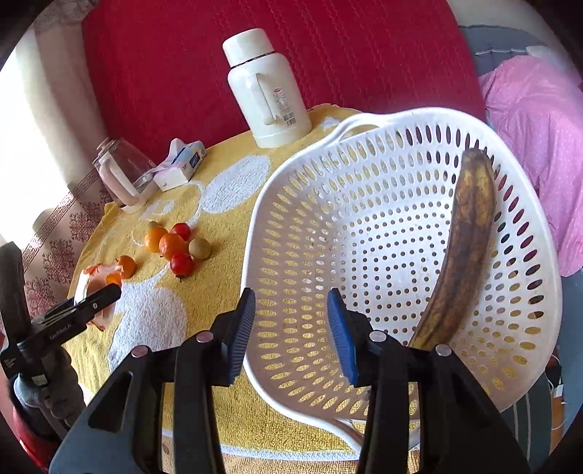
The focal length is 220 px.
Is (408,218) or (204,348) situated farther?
(408,218)

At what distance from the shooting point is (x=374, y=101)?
67.5 cm

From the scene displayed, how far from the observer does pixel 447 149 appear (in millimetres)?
138

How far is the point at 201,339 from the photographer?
0.242 ft

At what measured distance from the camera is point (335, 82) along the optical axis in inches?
26.04

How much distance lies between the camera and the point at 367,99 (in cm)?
67.6

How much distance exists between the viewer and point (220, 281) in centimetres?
23.1

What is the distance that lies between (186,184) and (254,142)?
180 mm

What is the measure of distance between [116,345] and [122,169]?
42.2 cm

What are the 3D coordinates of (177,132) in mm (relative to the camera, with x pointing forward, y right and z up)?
(792, -471, 453)

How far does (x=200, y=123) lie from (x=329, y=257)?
0.851m

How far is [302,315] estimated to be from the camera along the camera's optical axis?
15.2 cm

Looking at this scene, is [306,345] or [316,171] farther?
[316,171]

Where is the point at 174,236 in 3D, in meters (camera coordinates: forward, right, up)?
(0.269, -0.150, 0.004)

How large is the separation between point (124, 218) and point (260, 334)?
1.926 ft

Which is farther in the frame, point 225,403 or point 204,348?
point 225,403

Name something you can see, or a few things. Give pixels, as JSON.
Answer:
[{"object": "white perforated basket", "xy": [364, 120]}, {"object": "browned banana", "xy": [470, 237]}]

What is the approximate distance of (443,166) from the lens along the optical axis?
0.149 m
